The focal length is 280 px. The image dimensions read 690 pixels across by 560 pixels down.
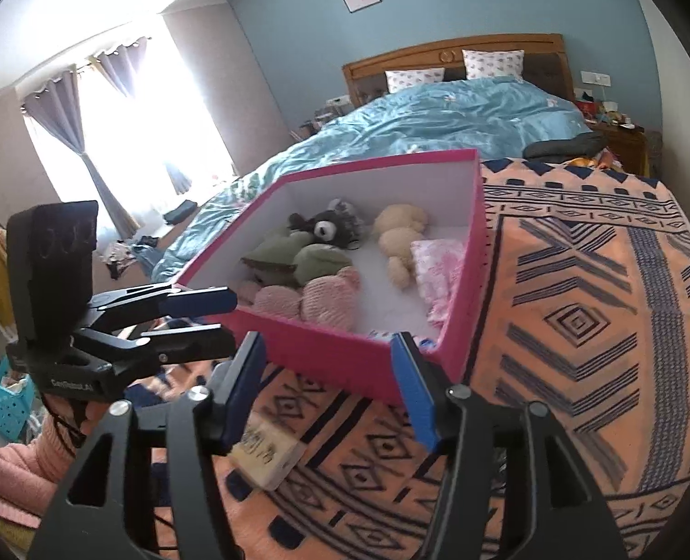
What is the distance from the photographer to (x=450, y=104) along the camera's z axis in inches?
47.19

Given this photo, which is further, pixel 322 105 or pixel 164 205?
pixel 322 105

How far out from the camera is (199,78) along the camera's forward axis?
1838 mm

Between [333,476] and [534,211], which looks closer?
[333,476]

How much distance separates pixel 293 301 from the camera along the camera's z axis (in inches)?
10.99

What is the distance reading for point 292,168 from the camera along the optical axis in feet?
4.066

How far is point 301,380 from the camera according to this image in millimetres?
263

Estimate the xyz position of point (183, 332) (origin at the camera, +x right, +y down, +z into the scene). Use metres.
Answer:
(-0.081, 0.028, 0.125)

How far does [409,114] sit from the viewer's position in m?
1.017

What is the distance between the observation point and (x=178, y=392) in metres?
0.289

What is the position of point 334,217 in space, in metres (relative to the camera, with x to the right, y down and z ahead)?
(-0.013, -0.081, 0.360)

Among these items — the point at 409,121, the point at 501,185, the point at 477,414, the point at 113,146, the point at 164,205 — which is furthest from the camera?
the point at 164,205

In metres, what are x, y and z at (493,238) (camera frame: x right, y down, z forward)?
(0.179, -0.048, 0.302)

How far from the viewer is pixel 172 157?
1.980m

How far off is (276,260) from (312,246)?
4.5cm

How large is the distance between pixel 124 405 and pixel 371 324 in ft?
0.786

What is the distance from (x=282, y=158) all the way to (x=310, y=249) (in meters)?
1.249

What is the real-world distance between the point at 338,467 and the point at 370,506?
0.146 feet

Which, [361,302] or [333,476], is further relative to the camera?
[361,302]

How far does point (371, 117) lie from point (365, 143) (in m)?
0.690

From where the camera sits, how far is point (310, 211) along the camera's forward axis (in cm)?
43.1

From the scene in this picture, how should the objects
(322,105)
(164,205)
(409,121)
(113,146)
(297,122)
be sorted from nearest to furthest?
(409,121)
(113,146)
(164,205)
(322,105)
(297,122)

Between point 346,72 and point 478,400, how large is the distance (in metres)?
2.511
